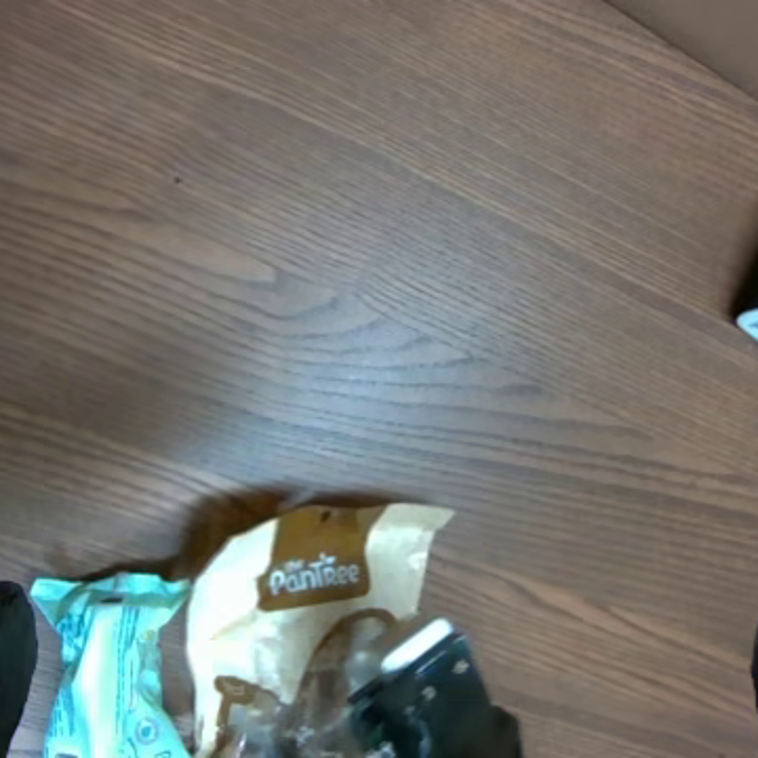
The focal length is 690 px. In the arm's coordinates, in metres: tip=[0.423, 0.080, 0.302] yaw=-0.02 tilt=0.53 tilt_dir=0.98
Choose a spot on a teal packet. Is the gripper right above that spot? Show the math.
Teal packet: pixel (108, 613)
Going straight down, the gripper lands at: (219, 429)
Gap right in the picture ~ -0.056 m
Gap up in the picture ~ -0.088 m
Picture right, in the arm's axes = (cos(yaw), sin(yaw)) = (cos(-0.02), sin(-0.02)) = (1.000, -0.020)
Picture up, in the arm's axes = (-sin(yaw), cos(yaw)) = (0.020, 1.000)
Move = gap right * picture right + gap up * picture up = -0.056 * (1.000, -0.020) + (-0.088) * (0.020, 1.000) = (-0.058, -0.087) m
New position = tip + move = (0.423, 0.080) + (-0.058, -0.087) = (0.365, -0.007) m
Distance to move = sqrt((-0.058)**2 + (-0.087)**2) = 0.105 m
Lined up (within 0.02 m)? 0.105 >= 0.02, so no
